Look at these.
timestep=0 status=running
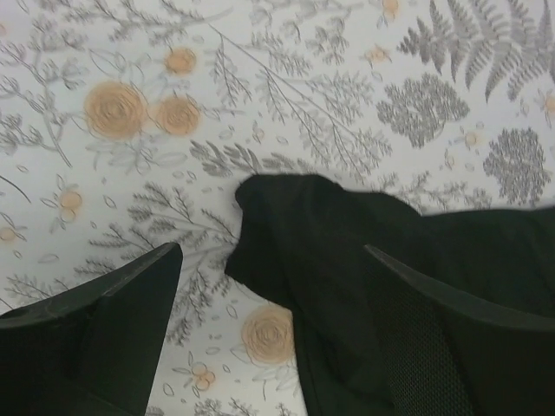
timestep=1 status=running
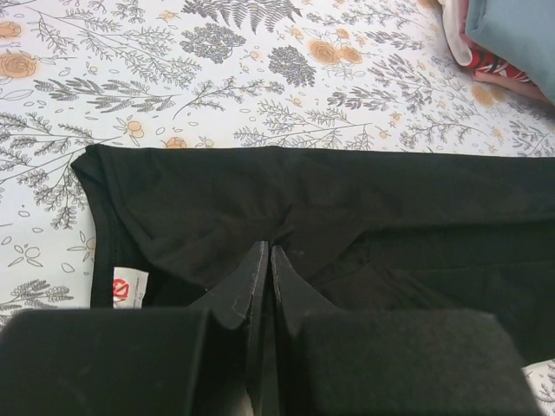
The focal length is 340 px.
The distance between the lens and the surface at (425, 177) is thirty-seven centimetres.
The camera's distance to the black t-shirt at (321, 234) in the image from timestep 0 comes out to twenty-two centimetres.
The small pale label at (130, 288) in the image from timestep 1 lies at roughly twenty-two centimetres from the camera.
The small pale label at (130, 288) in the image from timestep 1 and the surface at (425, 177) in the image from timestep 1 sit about thirty-one centimetres from each other.
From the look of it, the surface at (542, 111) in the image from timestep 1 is fifty-four centimetres from the camera.
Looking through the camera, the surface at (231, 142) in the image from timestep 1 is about thirty-one centimetres away.
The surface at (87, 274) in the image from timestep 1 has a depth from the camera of twenty-three centimetres.
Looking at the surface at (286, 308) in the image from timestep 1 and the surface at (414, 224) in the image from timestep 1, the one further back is the surface at (414, 224) in the image from timestep 1.
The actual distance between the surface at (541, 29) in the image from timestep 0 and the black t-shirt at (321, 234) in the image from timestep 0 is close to twenty-six centimetres.
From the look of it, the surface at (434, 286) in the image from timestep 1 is thirty-one centimetres from the camera.
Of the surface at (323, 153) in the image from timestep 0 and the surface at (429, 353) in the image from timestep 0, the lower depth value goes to the surface at (429, 353) in the image from timestep 0.
